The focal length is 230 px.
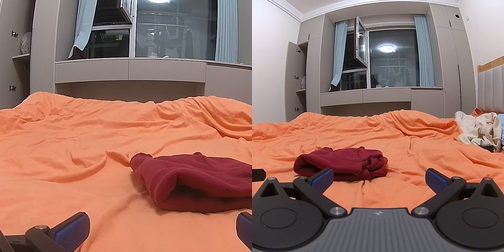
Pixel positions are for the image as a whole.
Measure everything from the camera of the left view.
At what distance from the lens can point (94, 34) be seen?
103.70 inches

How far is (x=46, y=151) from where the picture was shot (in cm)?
68.8

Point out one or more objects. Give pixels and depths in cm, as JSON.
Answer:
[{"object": "dark red garment", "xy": [201, 182], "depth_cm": 28.4}, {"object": "orange bed cover", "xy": [39, 168], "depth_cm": 55.0}]

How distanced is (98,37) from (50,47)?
82.4 cm

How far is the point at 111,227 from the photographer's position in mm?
228

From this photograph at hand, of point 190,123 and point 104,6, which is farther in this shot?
point 104,6

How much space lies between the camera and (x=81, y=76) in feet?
6.641

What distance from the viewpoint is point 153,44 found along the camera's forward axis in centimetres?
269.5

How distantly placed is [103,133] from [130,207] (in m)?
0.642

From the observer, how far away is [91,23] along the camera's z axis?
7.500 feet

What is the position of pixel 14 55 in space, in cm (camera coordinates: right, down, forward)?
(-120.0, -77.5, 212.5)

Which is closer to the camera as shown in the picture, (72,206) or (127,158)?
(72,206)

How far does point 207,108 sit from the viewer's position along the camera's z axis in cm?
102.9

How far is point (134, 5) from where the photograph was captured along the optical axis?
2.491 m

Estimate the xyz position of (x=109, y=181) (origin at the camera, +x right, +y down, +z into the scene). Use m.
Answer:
(-0.039, 0.121, 0.496)

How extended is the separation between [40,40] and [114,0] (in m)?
1.016

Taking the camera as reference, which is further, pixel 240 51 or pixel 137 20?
pixel 137 20

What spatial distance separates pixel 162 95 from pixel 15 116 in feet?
4.483
